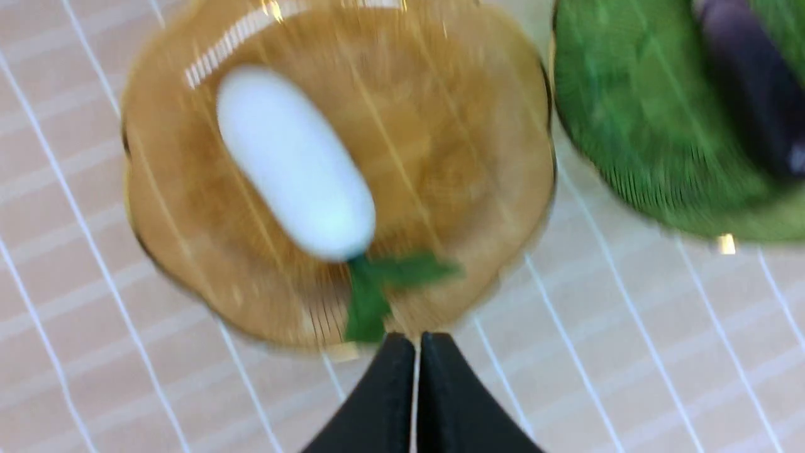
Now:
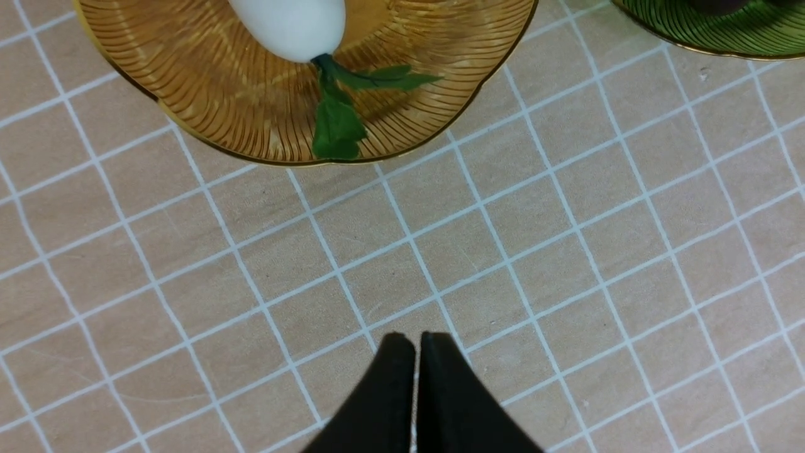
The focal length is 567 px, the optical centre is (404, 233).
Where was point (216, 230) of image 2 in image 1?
[250, 409]
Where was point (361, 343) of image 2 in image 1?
out of view
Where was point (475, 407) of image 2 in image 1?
on the gripper
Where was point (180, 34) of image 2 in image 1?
[222, 227]
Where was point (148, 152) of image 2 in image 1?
[189, 336]
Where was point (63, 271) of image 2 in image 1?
[107, 452]
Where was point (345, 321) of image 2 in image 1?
out of view
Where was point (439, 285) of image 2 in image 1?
out of view
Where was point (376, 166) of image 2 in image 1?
hidden
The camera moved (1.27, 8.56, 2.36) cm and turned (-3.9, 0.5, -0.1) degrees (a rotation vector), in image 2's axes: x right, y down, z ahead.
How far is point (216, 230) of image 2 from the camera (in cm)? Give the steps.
Match in image 1: (250, 409)
Lens distortion: small
With the camera's turn undone = (250, 409) rotated by (3.9, -0.5, 0.1) degrees = (247, 368)
Shift in y = 368 − 230 = 138 px
Pixels from centre = 368 − 233 = 135 px
Depth = (focal length × move down − pixels from centre × move ahead) / shift = (567 × 8.56 − 135 × 2.36) / 138 = (4853.52 − 318.6) / 138 = 4534.92 / 138 = 32.9 cm
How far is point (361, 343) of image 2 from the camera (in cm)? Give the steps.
Match in image 1: out of view, so can't triangulate
Depth ≈ 34.2 cm
